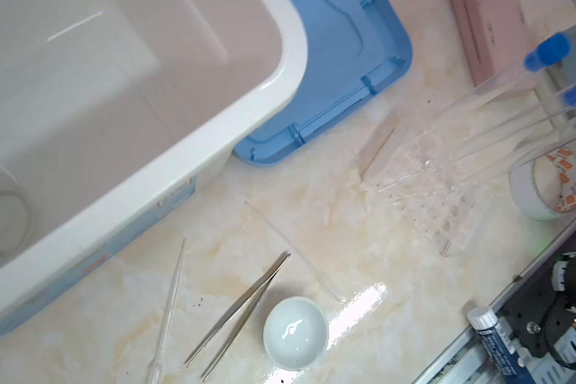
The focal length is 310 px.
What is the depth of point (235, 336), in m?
0.30
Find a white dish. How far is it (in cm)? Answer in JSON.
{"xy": [294, 333], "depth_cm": 30.9}
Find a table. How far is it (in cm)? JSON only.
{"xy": [267, 231], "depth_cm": 31.7}
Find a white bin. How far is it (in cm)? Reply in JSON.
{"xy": [172, 165], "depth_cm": 13.2}
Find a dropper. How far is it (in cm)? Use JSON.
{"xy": [168, 316], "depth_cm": 28.8}
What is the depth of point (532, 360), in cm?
36.4
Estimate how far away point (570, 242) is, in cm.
38.5
